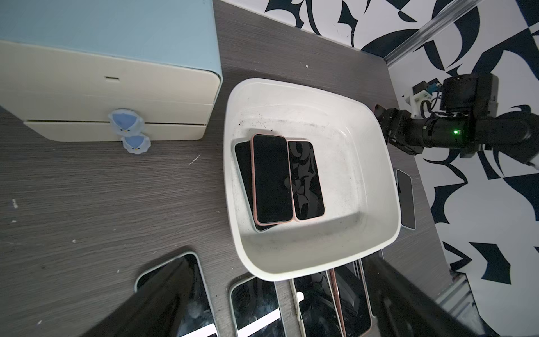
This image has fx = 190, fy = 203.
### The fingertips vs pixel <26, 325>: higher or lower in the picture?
Higher

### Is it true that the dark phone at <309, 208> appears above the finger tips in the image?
Yes

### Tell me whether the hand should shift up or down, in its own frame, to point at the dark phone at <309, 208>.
Down

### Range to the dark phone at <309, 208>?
361 mm

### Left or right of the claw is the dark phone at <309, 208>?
Right

